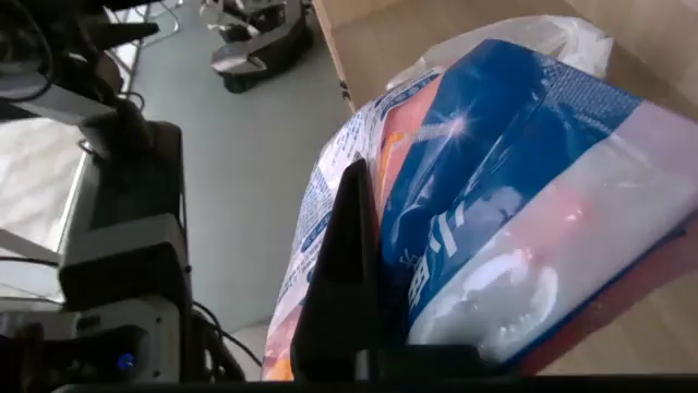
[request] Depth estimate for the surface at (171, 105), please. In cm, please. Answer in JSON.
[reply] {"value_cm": 234.9}
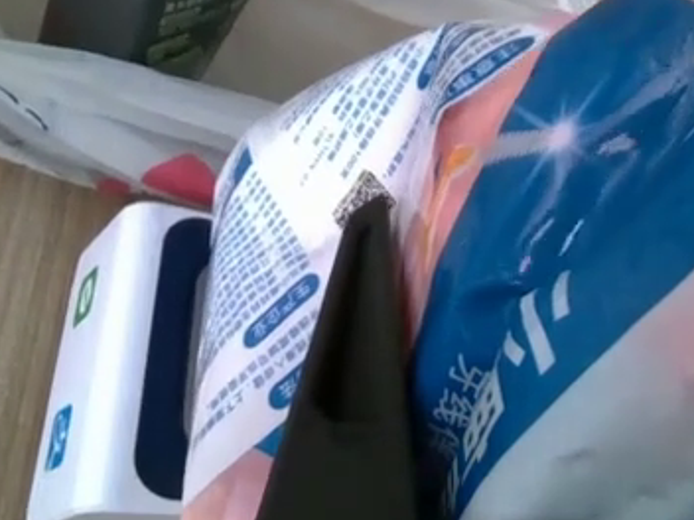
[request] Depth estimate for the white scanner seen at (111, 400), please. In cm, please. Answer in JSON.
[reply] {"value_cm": 16.6}
